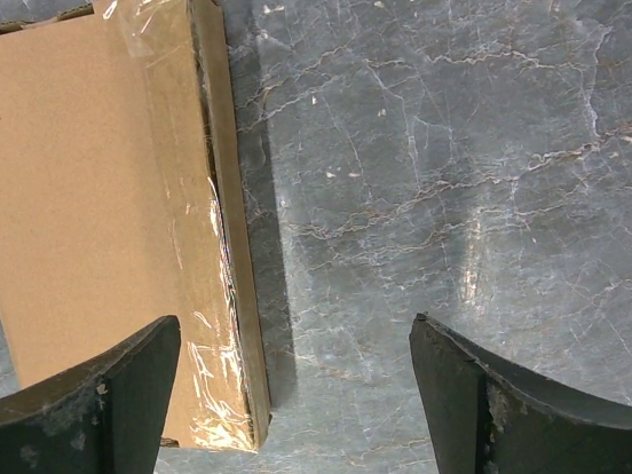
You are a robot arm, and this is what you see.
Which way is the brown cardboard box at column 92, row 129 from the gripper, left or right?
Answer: left
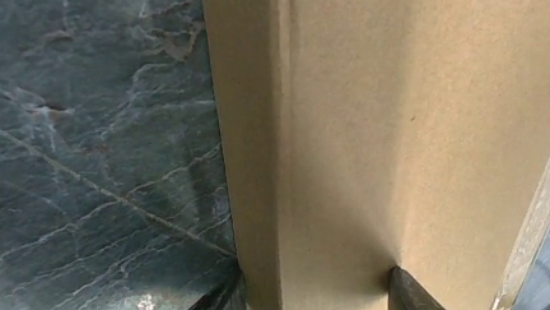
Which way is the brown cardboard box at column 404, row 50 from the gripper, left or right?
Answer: right
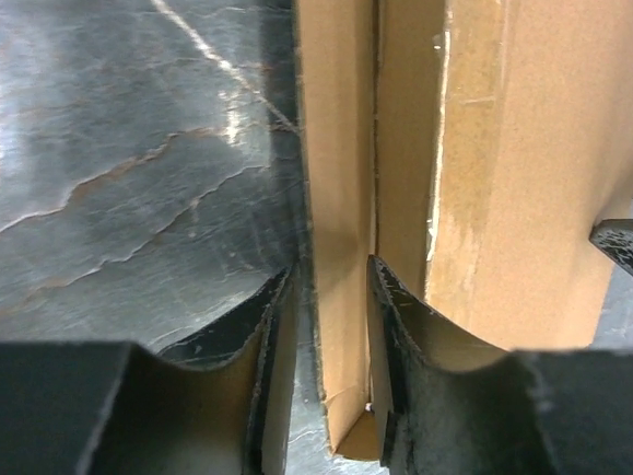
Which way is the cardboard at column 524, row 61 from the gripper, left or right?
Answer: right
